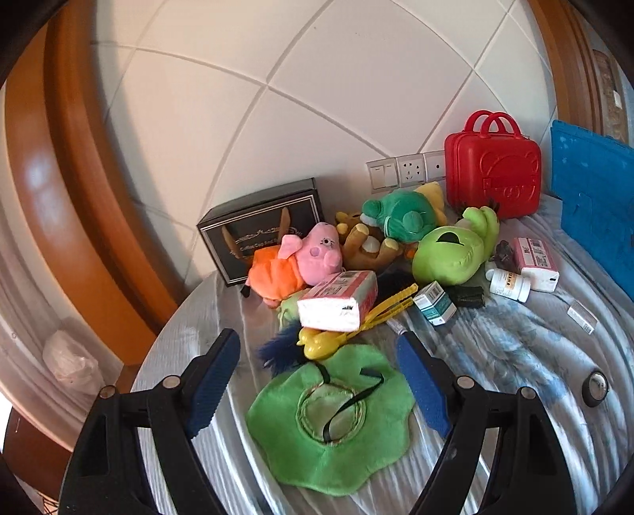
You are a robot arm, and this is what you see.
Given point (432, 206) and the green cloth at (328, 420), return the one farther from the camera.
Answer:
point (432, 206)
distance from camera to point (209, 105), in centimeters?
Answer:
43.7 centimeters
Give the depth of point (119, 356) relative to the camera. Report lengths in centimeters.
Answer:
64.1 centimeters
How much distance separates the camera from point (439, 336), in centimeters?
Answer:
32.5 centimeters
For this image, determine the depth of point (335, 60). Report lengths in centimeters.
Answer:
41.0 centimeters
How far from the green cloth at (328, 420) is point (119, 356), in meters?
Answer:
0.853 meters
